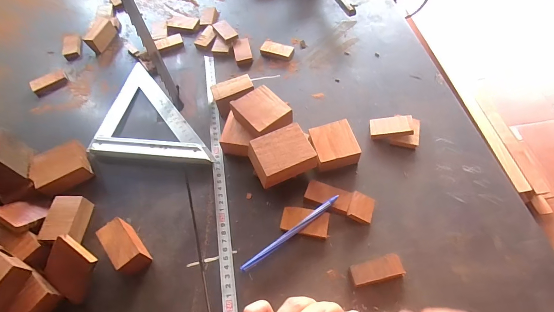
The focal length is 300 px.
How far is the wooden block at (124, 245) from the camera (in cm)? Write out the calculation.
Edge pixels: (107, 222), (139, 272)
Actual size ≈ 6.7 cm
Size in the image = √((139 - 107)² + (272 - 222)²) = 59 px
Depth = focal length × actual size / size in the image = 300 × 6.7 / 59 = 34.1 cm
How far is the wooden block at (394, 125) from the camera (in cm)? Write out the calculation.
Edge pixels: (369, 129), (412, 123)
Actual size ≈ 5.8 cm
Size in the image = √((412 - 369)² + (129 - 123)²) = 43 px
Depth = focal length × actual size / size in the image = 300 × 5.8 / 43 = 40.5 cm
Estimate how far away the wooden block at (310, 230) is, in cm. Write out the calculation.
Edge pixels: (281, 216), (328, 225)
Actual size ≈ 5.7 cm
Size in the image = √((328 - 281)² + (225 - 216)²) = 48 px
Depth = focal length × actual size / size in the image = 300 × 5.7 / 48 = 35.6 cm
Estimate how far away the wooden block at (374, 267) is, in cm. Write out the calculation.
Edge pixels: (350, 276), (402, 263)
Actual size ≈ 5.8 cm
Size in the image = √((402 - 350)² + (276 - 263)²) = 54 px
Depth = focal length × actual size / size in the image = 300 × 5.8 / 54 = 32.2 cm
